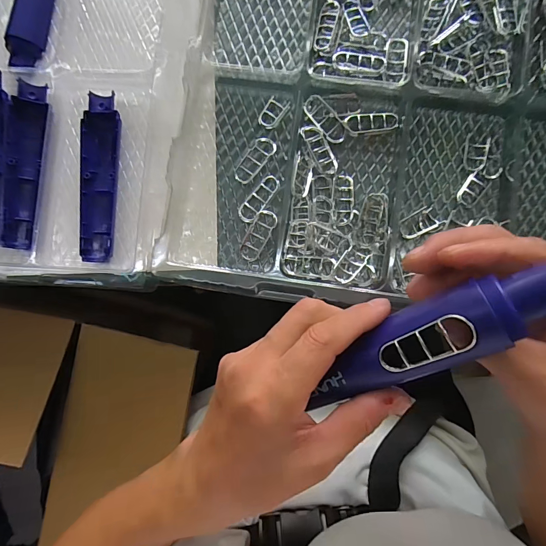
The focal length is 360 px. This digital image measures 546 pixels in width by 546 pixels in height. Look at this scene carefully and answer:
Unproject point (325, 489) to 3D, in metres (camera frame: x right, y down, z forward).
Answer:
(0.043, 0.179, 0.294)

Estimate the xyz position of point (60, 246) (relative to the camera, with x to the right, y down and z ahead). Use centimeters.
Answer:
(-22.1, -2.7, 37.0)

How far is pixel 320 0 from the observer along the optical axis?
0.36m

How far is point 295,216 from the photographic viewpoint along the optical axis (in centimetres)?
35.4

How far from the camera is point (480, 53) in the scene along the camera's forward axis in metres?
0.36

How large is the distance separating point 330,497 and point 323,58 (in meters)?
0.41

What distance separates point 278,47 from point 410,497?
1.459 ft

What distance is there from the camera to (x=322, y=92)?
1.213 feet

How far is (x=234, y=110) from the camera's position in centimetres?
37.1

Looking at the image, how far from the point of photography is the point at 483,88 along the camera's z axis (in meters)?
0.35

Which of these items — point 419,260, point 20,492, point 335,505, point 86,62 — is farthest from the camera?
point 20,492

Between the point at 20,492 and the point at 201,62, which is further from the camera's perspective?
the point at 20,492

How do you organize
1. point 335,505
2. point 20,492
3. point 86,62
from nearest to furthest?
point 335,505, point 86,62, point 20,492

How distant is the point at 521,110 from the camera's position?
1.133ft

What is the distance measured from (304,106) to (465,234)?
0.752 ft

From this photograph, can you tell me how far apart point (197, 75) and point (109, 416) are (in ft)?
1.42

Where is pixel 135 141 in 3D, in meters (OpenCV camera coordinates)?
(-0.144, -0.138, 0.373)

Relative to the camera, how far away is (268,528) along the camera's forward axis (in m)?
0.28

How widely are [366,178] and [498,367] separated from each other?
8.80 inches

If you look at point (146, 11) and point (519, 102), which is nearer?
point (519, 102)

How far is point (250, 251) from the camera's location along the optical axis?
0.35m

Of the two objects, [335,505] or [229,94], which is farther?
[229,94]

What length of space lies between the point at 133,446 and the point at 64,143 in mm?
387
